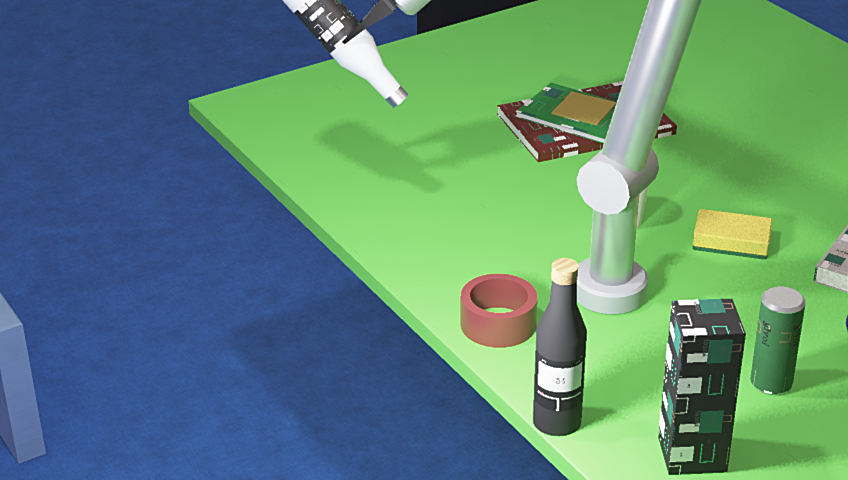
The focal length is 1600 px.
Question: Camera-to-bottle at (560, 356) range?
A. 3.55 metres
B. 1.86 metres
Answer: B

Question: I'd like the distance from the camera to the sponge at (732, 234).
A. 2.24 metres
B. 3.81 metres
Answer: A

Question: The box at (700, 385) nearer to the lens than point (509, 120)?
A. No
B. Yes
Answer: B

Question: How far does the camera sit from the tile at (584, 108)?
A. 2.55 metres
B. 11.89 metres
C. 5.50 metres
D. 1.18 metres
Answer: A

